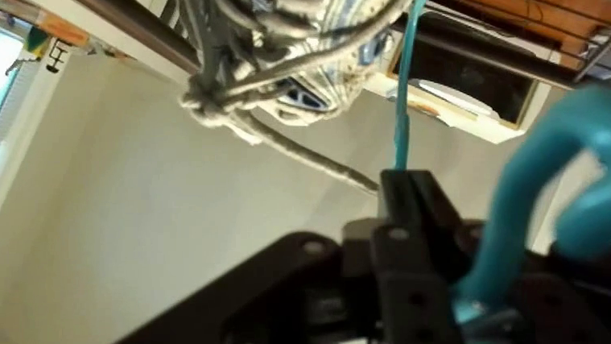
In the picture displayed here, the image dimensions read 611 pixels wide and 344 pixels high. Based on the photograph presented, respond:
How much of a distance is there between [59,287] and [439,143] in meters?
1.677

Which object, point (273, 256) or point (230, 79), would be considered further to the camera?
point (230, 79)

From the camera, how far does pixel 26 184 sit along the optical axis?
2354 millimetres

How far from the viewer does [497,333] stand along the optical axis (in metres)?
0.101

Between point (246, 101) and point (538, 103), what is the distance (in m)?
0.962

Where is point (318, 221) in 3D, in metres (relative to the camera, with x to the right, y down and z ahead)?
(0.050, 0.193, 2.318)

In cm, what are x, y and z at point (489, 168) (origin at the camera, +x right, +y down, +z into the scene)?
(68.2, -1.4, 221.3)

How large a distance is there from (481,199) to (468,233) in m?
2.176

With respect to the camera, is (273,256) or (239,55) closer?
(273,256)

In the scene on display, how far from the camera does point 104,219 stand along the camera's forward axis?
2.493 meters

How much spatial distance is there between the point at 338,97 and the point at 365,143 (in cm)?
211.0

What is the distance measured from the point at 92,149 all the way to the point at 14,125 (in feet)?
1.311

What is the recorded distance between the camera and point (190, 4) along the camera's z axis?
202mm

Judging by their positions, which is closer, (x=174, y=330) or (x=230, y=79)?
(x=174, y=330)

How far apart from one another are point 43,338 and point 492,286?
2.728 meters

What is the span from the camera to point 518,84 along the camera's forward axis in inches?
42.05

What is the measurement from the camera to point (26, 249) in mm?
2526

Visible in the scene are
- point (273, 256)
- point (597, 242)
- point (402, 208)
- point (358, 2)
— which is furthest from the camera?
point (358, 2)

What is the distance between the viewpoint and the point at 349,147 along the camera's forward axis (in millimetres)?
2341

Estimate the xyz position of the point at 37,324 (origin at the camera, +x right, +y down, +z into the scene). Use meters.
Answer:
(-1.131, 0.640, 2.509)

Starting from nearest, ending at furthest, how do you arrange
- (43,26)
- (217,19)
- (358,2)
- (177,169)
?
(358,2) → (217,19) → (43,26) → (177,169)

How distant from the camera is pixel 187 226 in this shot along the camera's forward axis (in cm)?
241.8

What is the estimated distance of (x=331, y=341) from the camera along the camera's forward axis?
0.413 ft
